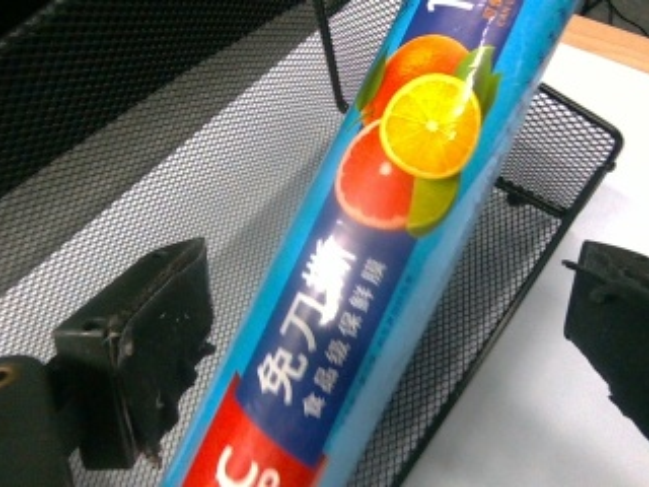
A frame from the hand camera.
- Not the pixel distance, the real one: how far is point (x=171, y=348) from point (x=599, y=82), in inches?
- My estimate is 12.6 inches.
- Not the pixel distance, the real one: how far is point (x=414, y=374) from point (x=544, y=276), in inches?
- My estimate is 3.5 inches.
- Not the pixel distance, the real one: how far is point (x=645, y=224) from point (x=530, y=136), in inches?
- My estimate is 3.6 inches.
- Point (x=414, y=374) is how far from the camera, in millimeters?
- The depth is 218 millimeters.
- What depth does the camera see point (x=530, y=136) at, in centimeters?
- About 21.2 centimeters.
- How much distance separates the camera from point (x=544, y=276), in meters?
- 0.231 meters from the camera.
